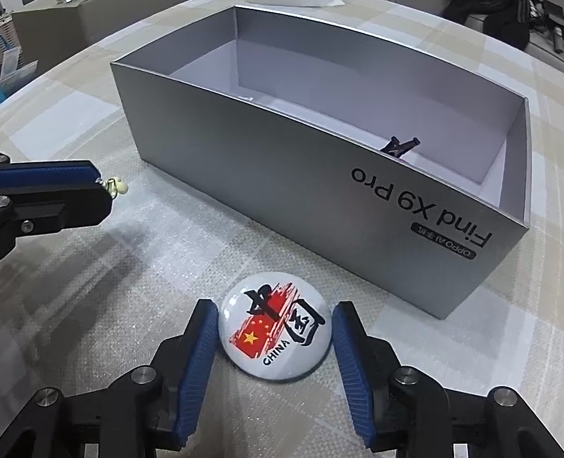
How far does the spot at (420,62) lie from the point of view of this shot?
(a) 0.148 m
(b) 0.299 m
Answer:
(a) 0.148 m
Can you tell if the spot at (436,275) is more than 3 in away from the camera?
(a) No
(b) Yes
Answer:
(b) Yes
